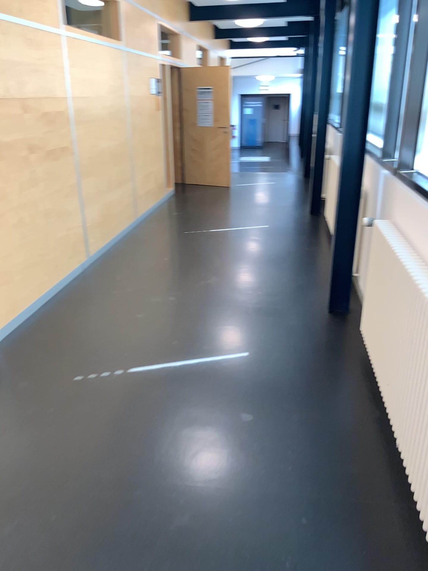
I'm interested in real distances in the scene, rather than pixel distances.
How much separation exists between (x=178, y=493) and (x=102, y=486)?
13.0 inches

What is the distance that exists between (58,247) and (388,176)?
271 centimetres

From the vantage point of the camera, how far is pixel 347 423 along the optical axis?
7.90 ft

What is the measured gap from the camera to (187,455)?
222cm

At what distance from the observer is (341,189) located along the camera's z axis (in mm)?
3441

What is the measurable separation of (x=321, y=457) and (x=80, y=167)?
3.43m

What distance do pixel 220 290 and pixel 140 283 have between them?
0.74 metres

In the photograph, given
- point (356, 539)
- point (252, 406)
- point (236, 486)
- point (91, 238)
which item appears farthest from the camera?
point (91, 238)

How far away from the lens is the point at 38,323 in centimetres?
354

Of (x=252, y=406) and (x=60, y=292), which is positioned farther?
(x=60, y=292)

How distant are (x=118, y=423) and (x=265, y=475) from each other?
80cm

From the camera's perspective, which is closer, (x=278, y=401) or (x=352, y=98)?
(x=278, y=401)

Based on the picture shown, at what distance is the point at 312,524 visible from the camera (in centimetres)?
185

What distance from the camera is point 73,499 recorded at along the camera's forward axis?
1975 mm

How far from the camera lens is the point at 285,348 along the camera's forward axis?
314cm

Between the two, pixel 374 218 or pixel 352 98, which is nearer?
pixel 374 218

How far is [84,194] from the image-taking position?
463 centimetres

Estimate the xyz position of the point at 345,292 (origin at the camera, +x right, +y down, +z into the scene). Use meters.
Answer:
(1.01, 0.10, 3.64)

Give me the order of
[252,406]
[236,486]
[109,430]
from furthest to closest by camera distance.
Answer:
[252,406] > [109,430] > [236,486]

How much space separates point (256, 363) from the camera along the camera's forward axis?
117 inches

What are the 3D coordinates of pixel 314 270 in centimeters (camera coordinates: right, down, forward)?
(95, -9, 448)

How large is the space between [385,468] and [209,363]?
122 cm

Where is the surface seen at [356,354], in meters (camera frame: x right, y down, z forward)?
(0.92, 0.49, 3.06)
